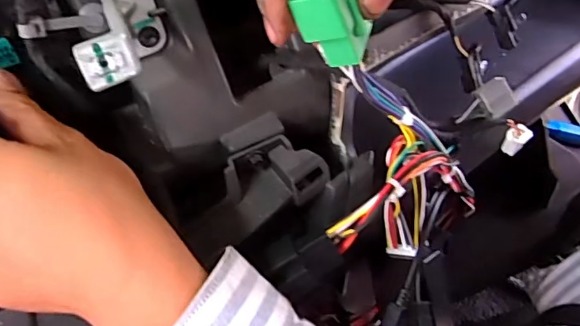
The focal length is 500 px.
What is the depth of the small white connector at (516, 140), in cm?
36.0
